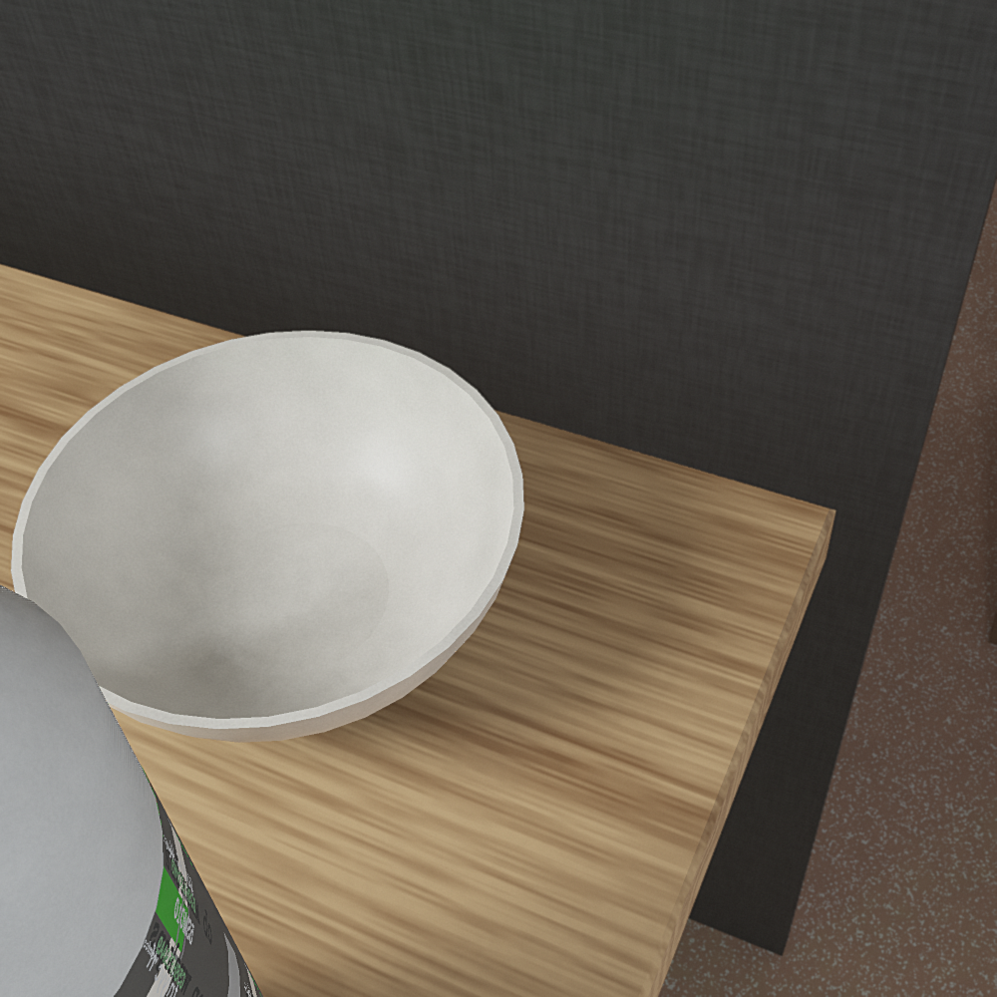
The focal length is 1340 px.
Let me know the depth of the bowl at [272, 532]. About 45.1 cm.
Let me know the depth of the spot at [79, 904]. About 18.7 cm.
Let me know the depth of the spot at [221, 996]. About 25.0 cm.
Let me know the depth of the spot at [365, 623]. About 42.5 cm.
Let me know the depth of the spot at [169, 783]. About 39.7 cm.
